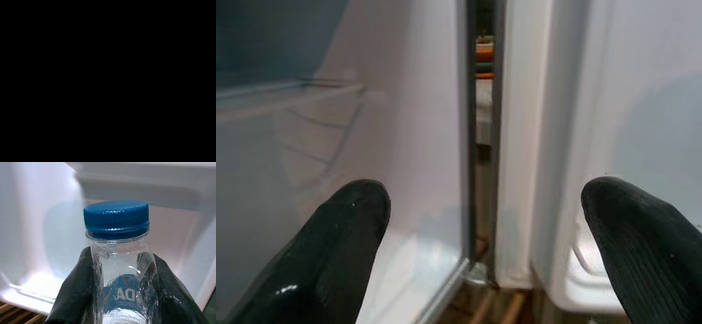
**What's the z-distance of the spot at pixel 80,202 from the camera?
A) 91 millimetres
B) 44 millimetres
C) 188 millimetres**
C)

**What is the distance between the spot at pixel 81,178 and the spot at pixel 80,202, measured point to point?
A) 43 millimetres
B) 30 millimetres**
B)

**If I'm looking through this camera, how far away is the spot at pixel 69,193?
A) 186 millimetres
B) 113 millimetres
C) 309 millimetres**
A)

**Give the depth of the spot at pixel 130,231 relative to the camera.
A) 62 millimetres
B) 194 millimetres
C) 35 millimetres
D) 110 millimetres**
A)

